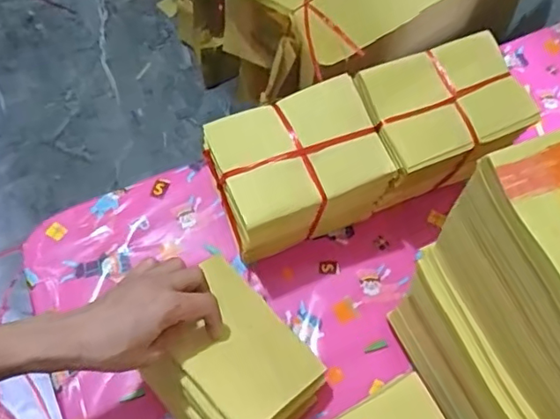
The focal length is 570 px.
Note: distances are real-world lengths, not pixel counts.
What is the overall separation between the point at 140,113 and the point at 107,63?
0.641ft

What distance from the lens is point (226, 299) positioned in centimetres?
56.8

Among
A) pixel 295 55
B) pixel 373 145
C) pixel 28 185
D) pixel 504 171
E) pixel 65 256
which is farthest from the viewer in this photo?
pixel 28 185

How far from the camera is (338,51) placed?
0.78 m

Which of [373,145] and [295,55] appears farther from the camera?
[295,55]

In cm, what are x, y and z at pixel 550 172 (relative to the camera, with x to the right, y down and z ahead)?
(16.8, -2.3, 35.2)

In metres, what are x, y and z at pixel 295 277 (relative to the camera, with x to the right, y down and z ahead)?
(0.017, 0.077, 0.638)

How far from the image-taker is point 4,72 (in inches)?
66.12

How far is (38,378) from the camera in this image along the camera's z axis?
4.091 ft

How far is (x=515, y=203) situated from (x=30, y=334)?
0.35 meters

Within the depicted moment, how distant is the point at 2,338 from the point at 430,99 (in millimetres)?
449

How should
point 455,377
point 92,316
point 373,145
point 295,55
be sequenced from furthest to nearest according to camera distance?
point 295,55, point 373,145, point 455,377, point 92,316

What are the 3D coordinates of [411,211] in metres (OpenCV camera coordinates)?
(0.155, 0.003, 0.667)

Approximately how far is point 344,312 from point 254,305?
0.11 metres

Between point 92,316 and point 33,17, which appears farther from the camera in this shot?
point 33,17

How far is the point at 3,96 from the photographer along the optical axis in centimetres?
159.7

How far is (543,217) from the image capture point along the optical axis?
1.103 feet

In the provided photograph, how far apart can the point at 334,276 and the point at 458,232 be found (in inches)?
8.76

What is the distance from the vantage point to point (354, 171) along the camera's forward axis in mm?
588

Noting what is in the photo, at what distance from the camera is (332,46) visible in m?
0.78

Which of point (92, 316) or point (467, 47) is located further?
point (467, 47)

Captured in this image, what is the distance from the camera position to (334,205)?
0.57 m

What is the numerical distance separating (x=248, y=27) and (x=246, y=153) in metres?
0.37
